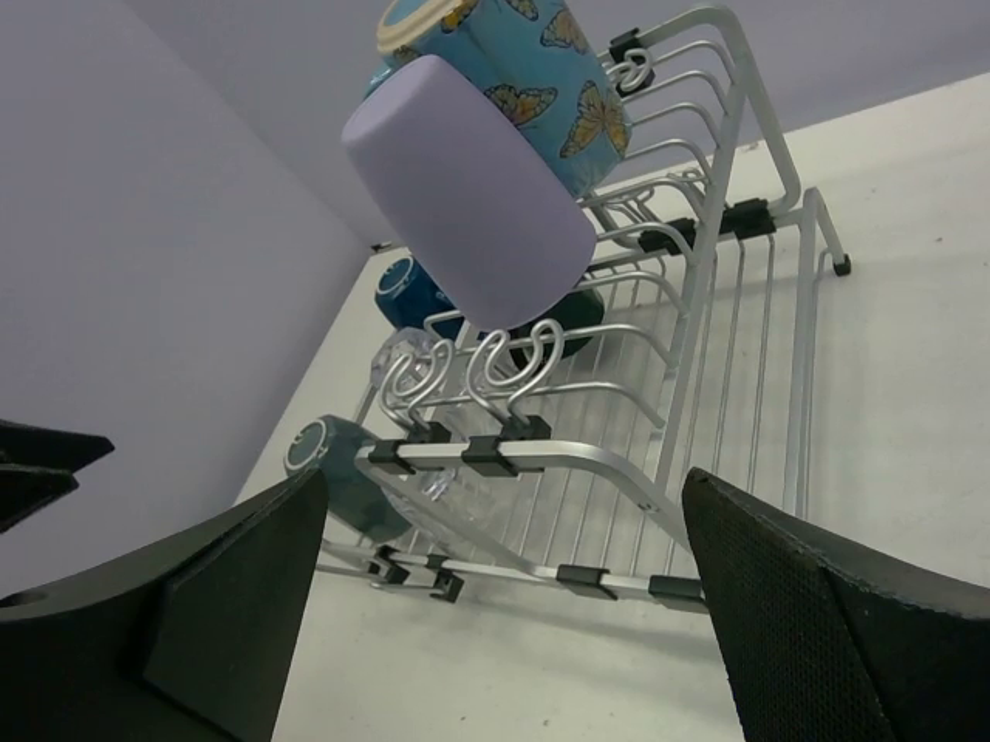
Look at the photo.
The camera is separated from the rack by 25 cm.
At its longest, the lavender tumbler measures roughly 11 cm.
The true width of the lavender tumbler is 6 cm.
